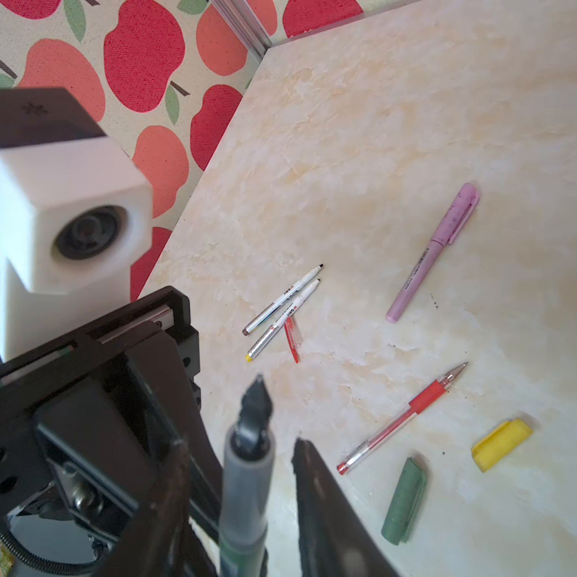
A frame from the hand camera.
What lateral offset separates the green cap located at (x=404, y=499) from the gripper's fingertips?
A) right: 0.125 m
B) left: 0.125 m
Answer: A) right: 0.125 m
Say whether the yellow cap located at (x=501, y=444) is less than 0.4 m from the pincer tips.
A) No
B) Yes
Answer: B) Yes
Looking at the gripper, is the red pen located at (x=404, y=417) off to its left or its right?
A) right
B) left
Answer: A) right
How far does the camera sit from the green cap located at (x=404, y=499)?
A) 0.161 m
B) 0.244 m
Answer: B) 0.244 m
Does the TCP fall short of the red cap located at (x=293, y=340) after 0.4 m along its heading?
A) Yes
B) No
Answer: B) No
What is the fingertip distance to the lilac pen located at (x=434, y=250)?
A) 0.278 m
B) 0.557 m
C) 0.070 m
D) 0.139 m
Answer: A) 0.278 m
Tell me how much farther the gripper must advance to line up with the red pen located at (x=404, y=417).
A) 0.126 m
B) 0.082 m
C) 0.054 m
D) 0.035 m
Answer: A) 0.126 m
